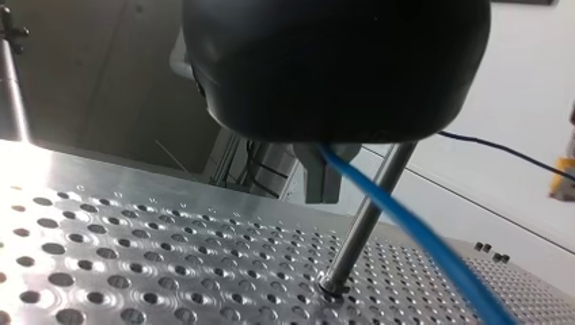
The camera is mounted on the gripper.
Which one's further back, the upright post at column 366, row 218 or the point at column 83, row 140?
The point at column 83, row 140
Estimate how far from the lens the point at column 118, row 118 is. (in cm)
231 cm
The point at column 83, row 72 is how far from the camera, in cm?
211 cm
